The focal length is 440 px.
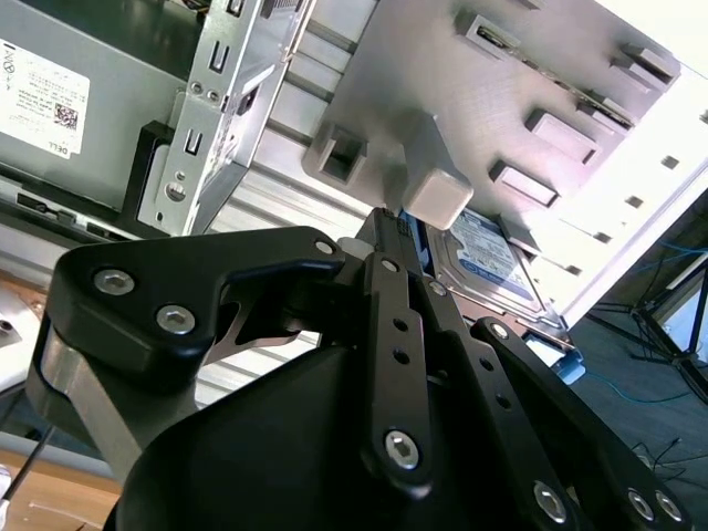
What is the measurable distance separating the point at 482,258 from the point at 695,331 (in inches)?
45.33

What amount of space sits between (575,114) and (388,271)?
29.3 cm

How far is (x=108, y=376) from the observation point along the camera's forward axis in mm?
72

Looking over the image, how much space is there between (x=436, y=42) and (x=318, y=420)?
1.020 feet

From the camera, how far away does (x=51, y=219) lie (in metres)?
0.215

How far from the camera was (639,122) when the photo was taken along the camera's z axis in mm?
341

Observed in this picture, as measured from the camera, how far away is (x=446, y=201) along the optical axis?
0.227m

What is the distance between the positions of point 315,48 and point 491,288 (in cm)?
21.5

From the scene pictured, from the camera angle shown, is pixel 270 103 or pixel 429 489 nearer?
pixel 429 489

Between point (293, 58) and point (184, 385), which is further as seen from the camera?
point (293, 58)

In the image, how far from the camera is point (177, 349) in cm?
7.0

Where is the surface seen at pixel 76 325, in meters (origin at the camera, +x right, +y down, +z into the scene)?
(-0.046, 0.010, 0.071)

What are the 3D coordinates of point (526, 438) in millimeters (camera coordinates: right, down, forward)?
(31, 31, 77)

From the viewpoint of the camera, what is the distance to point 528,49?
31.2cm

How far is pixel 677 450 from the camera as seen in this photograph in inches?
71.60

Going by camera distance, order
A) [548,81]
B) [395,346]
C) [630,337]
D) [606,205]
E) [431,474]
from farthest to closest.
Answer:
[630,337]
[606,205]
[548,81]
[395,346]
[431,474]

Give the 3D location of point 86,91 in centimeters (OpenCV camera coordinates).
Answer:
(-11.8, -7.6, 19.2)

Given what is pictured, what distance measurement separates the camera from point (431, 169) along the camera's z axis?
221 millimetres

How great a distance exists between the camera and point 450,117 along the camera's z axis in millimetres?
340

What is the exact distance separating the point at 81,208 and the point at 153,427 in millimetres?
186

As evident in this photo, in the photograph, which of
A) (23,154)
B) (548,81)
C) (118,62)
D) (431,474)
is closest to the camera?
(431,474)

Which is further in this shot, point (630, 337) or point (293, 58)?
point (630, 337)
